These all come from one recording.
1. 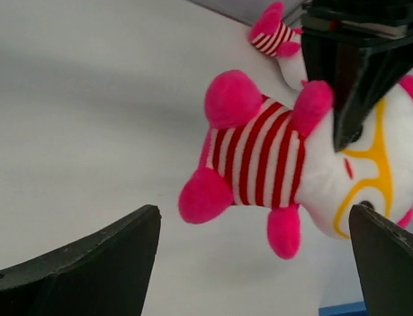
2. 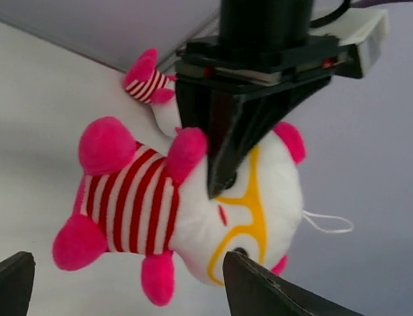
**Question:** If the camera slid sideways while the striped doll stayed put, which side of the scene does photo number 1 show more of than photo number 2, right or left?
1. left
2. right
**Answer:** 1

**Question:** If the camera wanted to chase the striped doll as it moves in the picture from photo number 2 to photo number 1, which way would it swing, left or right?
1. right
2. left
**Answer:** 1

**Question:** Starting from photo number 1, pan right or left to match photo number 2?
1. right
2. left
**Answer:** 1

